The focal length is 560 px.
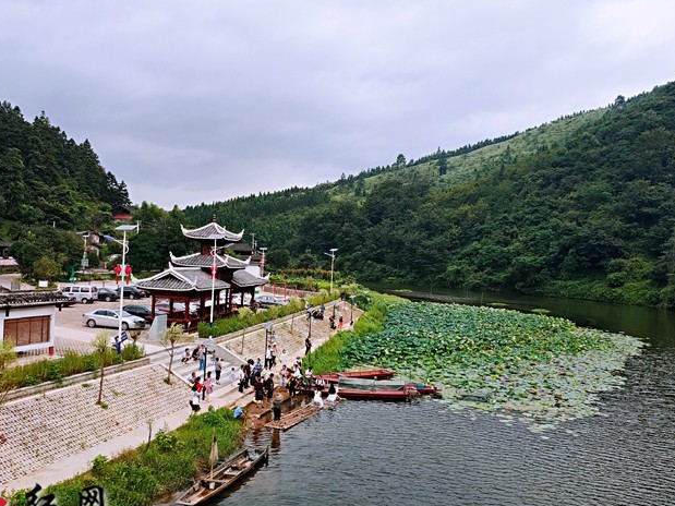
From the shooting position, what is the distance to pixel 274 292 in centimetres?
6759

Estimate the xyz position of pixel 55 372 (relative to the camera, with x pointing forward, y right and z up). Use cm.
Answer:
(1959, -999, -423)

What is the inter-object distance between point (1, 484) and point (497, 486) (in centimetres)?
1535

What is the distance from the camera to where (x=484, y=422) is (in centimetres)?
2632

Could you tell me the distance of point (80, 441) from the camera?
59.0 ft

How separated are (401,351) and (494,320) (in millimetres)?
21661

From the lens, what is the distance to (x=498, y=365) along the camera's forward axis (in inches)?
1517

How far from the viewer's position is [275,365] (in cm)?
3417

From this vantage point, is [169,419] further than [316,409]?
No

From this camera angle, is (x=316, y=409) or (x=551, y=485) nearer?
(x=551, y=485)

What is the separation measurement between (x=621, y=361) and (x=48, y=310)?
38352mm

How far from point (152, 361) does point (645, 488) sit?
2112 cm

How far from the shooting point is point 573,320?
216 ft

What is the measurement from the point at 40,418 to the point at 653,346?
48213 millimetres

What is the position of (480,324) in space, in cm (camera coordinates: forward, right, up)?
(5633, 1441, -724)

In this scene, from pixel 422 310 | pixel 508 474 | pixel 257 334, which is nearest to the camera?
pixel 508 474

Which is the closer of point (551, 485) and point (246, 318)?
point (551, 485)

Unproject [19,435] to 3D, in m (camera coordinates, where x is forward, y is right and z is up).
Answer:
(16.55, -9.55, -5.49)

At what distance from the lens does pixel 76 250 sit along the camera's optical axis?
66693 mm

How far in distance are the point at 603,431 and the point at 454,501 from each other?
1135 cm

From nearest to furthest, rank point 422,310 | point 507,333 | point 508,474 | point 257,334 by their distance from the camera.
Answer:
point 508,474, point 257,334, point 507,333, point 422,310

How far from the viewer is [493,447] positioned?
22.9 meters

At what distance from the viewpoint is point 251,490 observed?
18006mm
